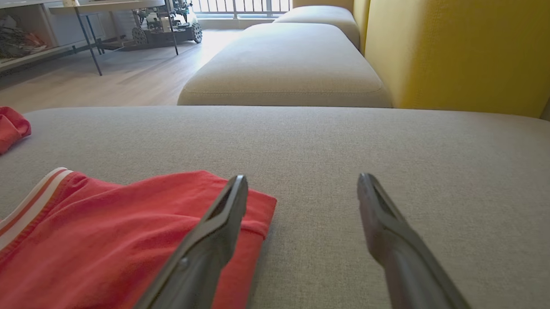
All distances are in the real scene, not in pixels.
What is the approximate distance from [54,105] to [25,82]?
642 millimetres

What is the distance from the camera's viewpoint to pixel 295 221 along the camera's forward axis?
24.5cm

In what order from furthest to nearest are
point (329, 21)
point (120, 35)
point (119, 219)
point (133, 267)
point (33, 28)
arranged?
point (120, 35), point (33, 28), point (329, 21), point (119, 219), point (133, 267)

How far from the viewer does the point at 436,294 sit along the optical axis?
0.208ft

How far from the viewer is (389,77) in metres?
0.721

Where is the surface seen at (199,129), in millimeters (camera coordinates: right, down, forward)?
(-106, -35, 402)

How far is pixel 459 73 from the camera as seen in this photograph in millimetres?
522

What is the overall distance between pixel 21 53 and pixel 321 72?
225.6 cm

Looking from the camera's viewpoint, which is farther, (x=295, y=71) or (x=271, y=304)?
(x=295, y=71)

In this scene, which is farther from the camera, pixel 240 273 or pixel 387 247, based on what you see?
pixel 240 273

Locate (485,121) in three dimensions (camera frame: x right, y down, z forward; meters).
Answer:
(0.322, -0.049, 0.391)

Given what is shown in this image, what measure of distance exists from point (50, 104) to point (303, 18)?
1516 mm

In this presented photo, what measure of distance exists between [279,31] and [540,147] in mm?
1084

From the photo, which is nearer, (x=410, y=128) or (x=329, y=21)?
(x=410, y=128)

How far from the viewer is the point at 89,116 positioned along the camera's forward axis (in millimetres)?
487

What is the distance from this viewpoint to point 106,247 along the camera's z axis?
0.191m

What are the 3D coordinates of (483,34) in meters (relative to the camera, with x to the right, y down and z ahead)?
(0.393, -0.226, 0.471)

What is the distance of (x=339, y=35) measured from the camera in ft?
3.629

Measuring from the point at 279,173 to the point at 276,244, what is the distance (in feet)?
0.288

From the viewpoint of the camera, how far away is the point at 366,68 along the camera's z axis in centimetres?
75.1

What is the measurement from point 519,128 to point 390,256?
44.1 centimetres

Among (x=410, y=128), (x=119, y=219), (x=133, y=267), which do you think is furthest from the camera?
(x=410, y=128)

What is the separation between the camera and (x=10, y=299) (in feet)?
0.574
